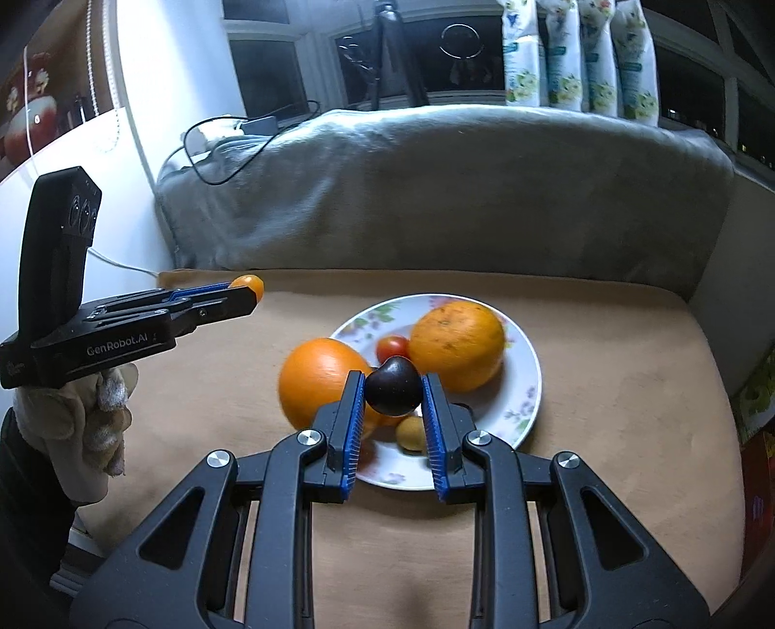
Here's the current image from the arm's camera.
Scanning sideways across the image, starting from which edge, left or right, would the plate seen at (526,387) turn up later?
Left
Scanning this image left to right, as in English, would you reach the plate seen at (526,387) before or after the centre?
After
